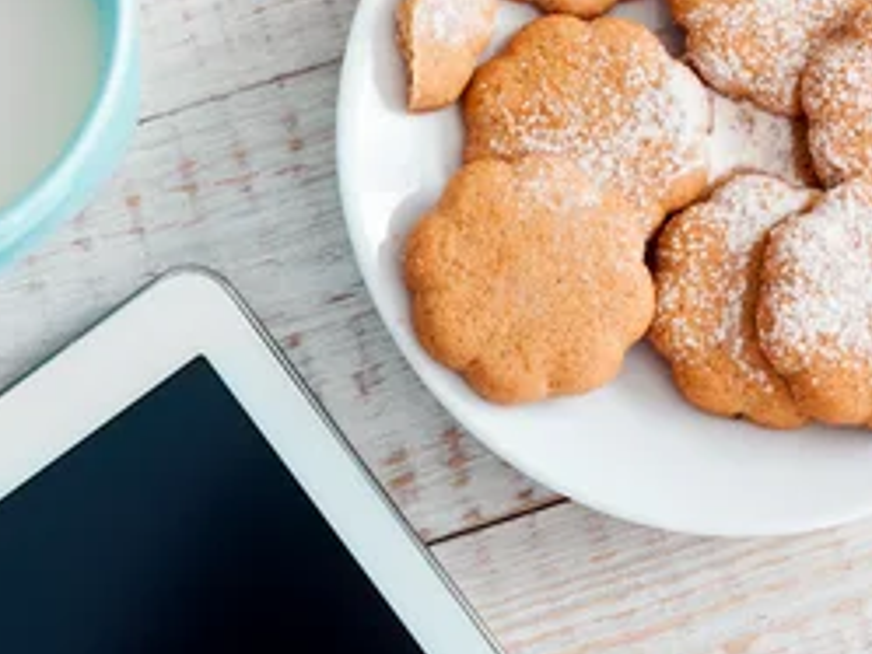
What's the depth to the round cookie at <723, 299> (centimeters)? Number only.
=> 60.0
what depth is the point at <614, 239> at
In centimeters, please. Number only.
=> 59.7
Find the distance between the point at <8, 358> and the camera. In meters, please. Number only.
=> 0.628
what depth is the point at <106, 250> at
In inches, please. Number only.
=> 24.8
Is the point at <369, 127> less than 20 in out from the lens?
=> no
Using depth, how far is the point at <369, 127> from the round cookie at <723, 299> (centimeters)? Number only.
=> 7.7
